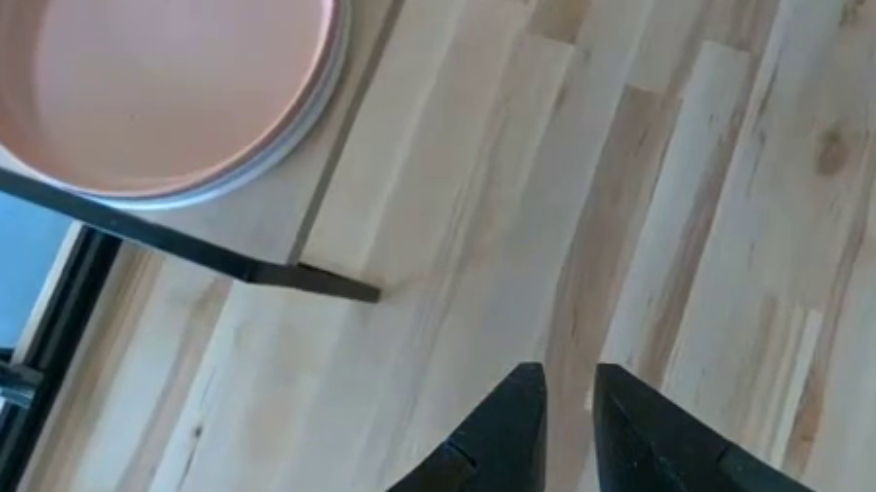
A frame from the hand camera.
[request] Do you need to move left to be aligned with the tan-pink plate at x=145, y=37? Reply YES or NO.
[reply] YES.
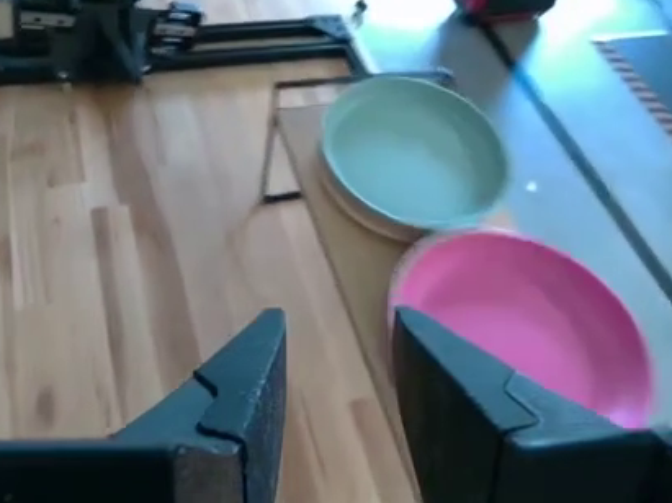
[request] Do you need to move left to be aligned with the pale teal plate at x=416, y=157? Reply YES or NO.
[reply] NO.
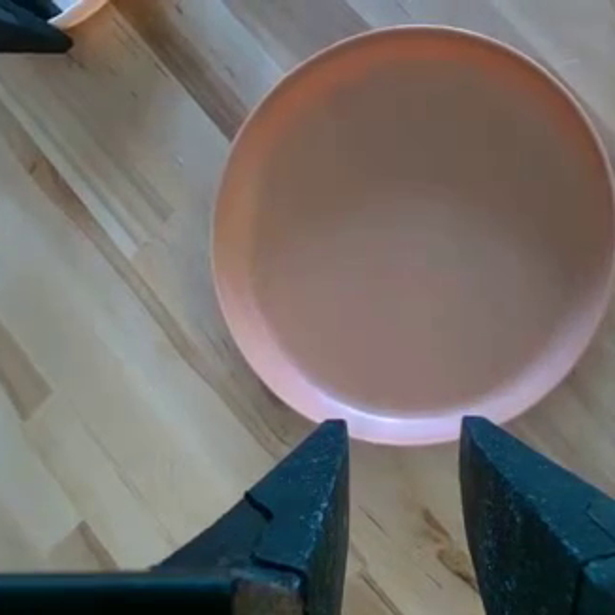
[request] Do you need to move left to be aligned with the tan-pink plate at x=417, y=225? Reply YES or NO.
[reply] NO.
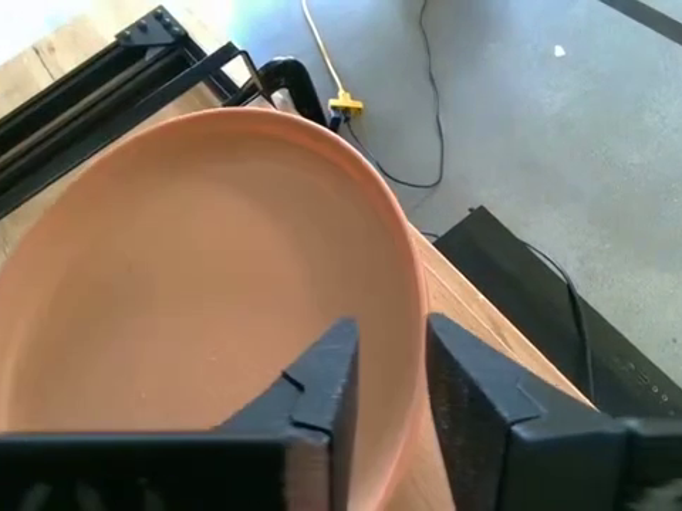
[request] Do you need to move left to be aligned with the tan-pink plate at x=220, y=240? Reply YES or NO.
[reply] YES.
